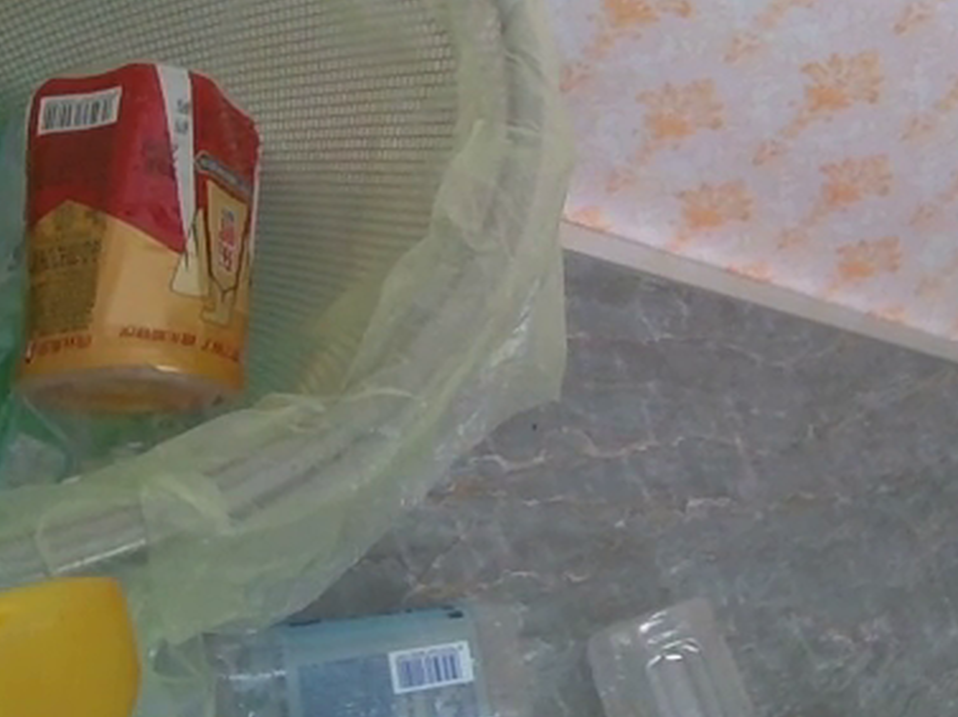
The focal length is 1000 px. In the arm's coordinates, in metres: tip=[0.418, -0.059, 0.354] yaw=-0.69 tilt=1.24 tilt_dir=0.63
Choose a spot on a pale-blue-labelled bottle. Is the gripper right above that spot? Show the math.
Pale-blue-labelled bottle: pixel (349, 695)
Where the gripper would land: below the image
Gap right in the image ≈ 0.077 m
Gap up in the image ≈ 0.075 m
Image right, in the arm's axes = (cos(yaw), sin(yaw)) = (cos(-0.69), sin(-0.69)) = (0.771, -0.637)
Image up, in the arm's axes = (-sin(yaw), cos(yaw)) = (0.637, 0.771)
Move = gap right · image right + gap up · image up = 0.077 · (0.771, -0.637) + 0.075 · (0.637, 0.771) = (0.107, 0.009) m
Target = tip + move = (0.418, -0.059) + (0.107, 0.009) = (0.525, -0.050) m
Distance to move = √(0.107² + 0.009²) = 0.107 m
Lined up (within 0.02 m)? 0.107 ≥ 0.02, so no
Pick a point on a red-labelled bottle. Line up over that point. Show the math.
Red-labelled bottle: pixel (135, 240)
Where the gripper would land: below the image
Gap right in the image ≈ -0.047 m
Gap up in the image ≈ 0.139 m
Image right, in the arm's axes = (cos(yaw), sin(yaw)) = (cos(-0.69), sin(-0.69)) = (0.771, -0.637)
Image up, in the arm's axes = (-sin(yaw), cos(yaw)) = (0.637, 0.771)
Move = gap right · image right + gap up · image up = -0.047 · (0.771, -0.637) + 0.139 · (0.637, 0.771) = (0.052, 0.137) m
Target = tip + move = (0.418, -0.059) + (0.052, 0.137) = (0.470, 0.078) m
Distance to move = √(0.052² + 0.137²) = 0.147 m
Lined up already (within 0.02 m)? 0.147 ≥ 0.02, so no
